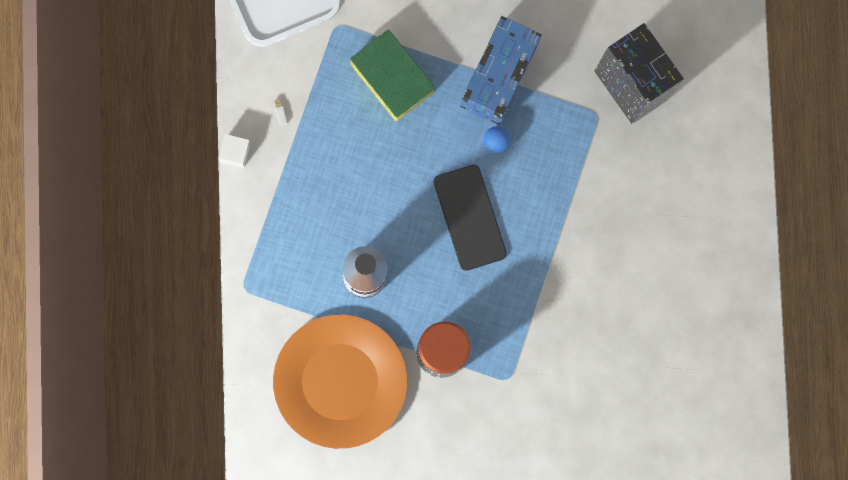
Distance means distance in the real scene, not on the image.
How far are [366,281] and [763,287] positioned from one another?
1.983ft

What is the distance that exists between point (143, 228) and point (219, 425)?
1.246 feet

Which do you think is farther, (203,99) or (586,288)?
(203,99)

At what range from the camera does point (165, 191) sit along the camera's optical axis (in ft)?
12.806

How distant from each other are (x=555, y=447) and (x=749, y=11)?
2.352 feet

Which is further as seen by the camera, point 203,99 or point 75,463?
point 203,99

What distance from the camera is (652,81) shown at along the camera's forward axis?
3.062 meters

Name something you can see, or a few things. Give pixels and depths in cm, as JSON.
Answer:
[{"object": "box", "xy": [500, 70], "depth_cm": 314.9}]

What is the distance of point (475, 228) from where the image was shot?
3189mm

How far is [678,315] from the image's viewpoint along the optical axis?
3193 millimetres

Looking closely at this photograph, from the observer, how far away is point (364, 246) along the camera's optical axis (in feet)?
10.062

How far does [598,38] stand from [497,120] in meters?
0.204

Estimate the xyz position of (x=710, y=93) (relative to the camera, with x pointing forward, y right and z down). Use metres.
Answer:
(3.236, 0.428, -0.219)

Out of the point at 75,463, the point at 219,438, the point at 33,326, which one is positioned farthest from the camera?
the point at 219,438

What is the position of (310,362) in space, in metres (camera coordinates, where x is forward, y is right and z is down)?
(3.160, -0.166, 0.179)

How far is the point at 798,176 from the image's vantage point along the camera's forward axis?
3947mm

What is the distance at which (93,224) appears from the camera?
374.9 cm

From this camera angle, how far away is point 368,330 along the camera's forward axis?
315.8 centimetres
